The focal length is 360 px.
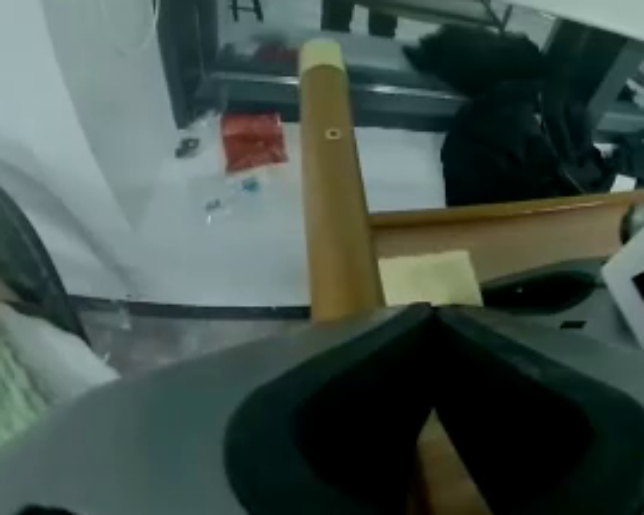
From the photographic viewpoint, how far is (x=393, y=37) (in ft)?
3.34

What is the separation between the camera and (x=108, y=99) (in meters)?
0.43

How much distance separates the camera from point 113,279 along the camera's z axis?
2.401 feet

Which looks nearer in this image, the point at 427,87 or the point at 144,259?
the point at 144,259

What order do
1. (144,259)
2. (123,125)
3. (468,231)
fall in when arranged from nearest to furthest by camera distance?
(468,231) → (123,125) → (144,259)

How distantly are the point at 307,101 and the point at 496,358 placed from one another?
5.82 inches

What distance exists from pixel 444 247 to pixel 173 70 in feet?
1.84

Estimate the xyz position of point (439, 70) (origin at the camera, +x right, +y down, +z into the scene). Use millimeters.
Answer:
(286, -467, 797)

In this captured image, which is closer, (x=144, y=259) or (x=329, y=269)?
(x=329, y=269)

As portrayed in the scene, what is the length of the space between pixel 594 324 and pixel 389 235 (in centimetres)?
18.7

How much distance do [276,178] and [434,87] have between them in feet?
1.45

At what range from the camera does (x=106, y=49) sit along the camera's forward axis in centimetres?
38.5

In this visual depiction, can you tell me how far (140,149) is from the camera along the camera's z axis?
55.2cm

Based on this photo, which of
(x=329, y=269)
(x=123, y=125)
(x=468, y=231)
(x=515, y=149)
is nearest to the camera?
(x=329, y=269)

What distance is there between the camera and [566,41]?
2.059 feet

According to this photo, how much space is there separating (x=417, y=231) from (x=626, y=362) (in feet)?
0.79

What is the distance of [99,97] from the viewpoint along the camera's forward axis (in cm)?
40.3

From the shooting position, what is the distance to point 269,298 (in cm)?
78.4

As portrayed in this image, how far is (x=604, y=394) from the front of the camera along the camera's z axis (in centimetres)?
5.4

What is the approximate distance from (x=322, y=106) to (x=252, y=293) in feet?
2.04

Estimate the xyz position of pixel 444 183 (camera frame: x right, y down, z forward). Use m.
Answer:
(0.235, -0.138, 0.672)

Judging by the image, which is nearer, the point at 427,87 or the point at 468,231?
the point at 468,231

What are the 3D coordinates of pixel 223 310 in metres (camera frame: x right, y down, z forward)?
(-0.216, 0.119, 0.853)
